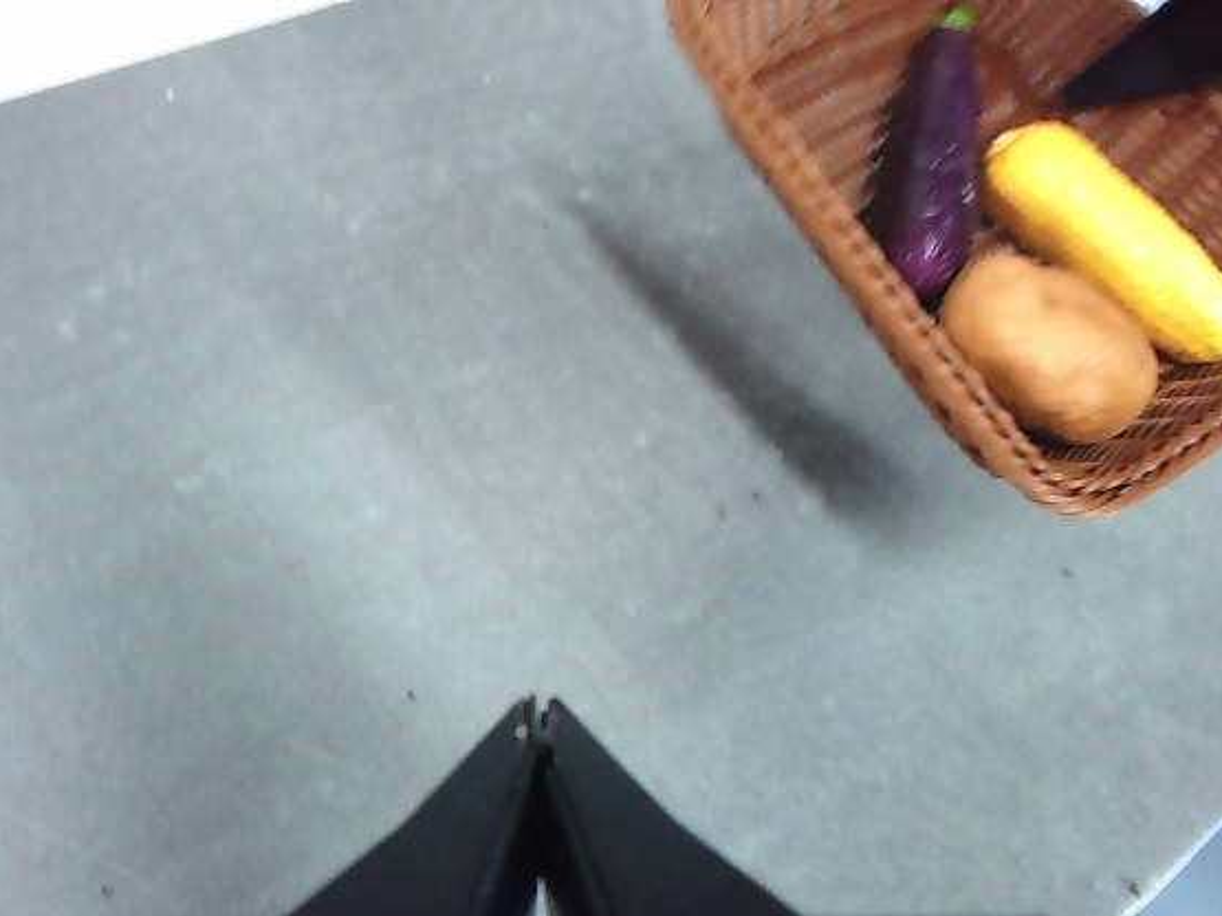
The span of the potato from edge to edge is 55 mm.
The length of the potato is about 81 mm.
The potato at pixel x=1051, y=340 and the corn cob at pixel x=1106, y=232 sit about 51 mm from each other.
